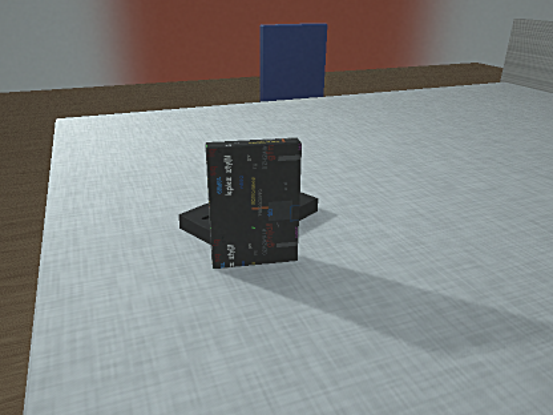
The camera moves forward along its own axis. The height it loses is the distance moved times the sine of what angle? 26°
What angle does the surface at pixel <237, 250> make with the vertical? 0°
